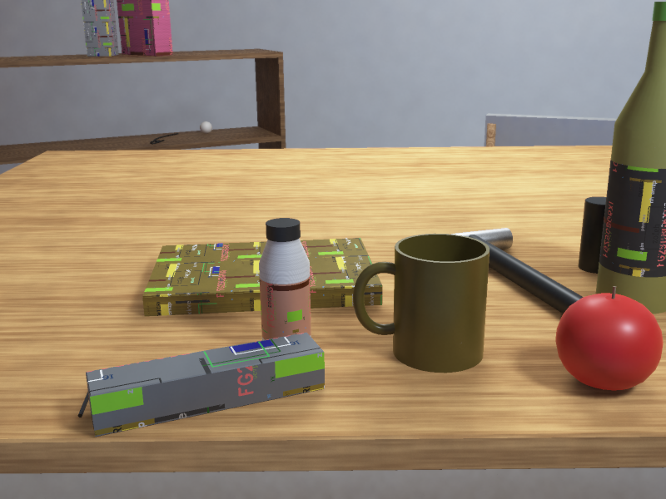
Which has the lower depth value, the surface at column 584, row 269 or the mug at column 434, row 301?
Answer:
mug at column 434, row 301
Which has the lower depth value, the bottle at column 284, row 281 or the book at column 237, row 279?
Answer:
bottle
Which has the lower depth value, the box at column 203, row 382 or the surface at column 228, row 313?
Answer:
box at column 203, row 382
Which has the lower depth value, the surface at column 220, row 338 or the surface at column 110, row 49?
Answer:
surface at column 220, row 338
